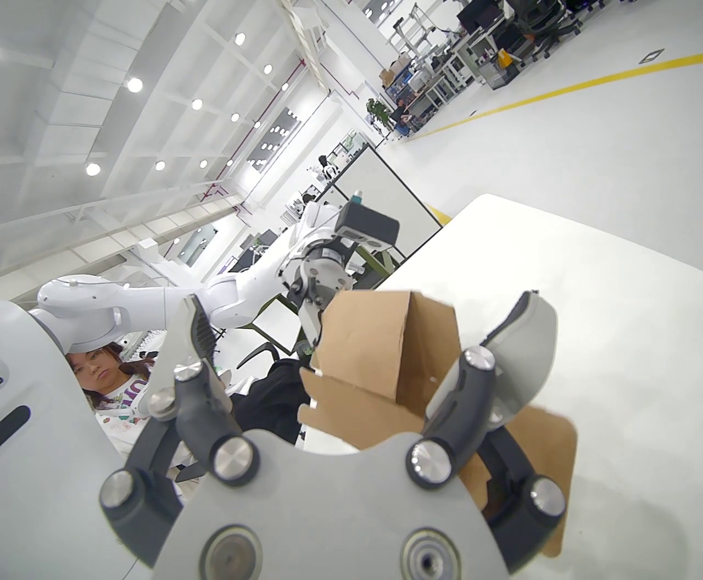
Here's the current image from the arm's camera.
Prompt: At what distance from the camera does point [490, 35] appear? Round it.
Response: About 2.1 meters

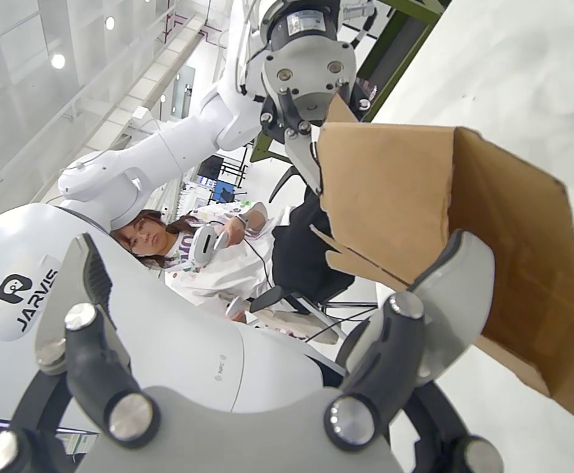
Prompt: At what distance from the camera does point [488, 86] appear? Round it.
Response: About 0.3 meters

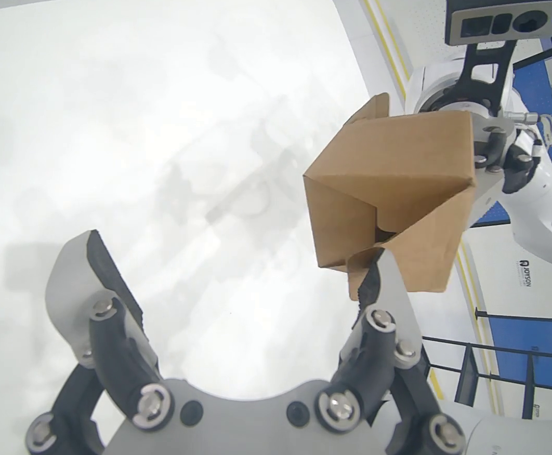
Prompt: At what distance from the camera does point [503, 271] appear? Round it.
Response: About 3.0 meters

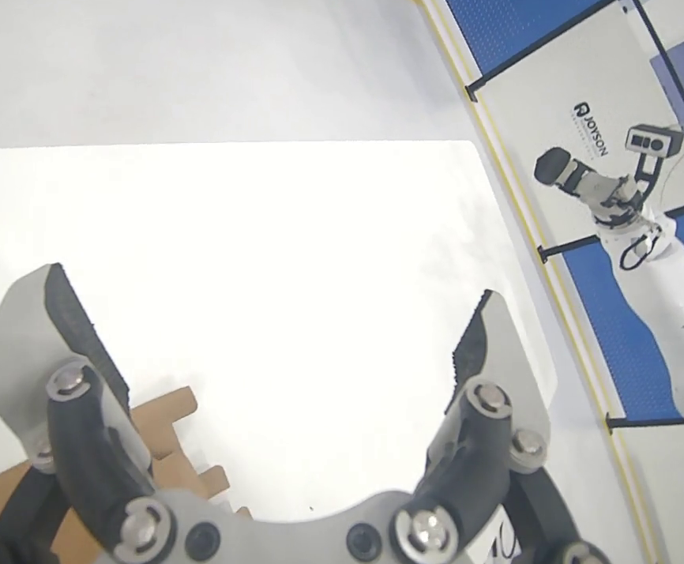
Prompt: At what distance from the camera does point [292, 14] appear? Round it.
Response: About 1.6 meters

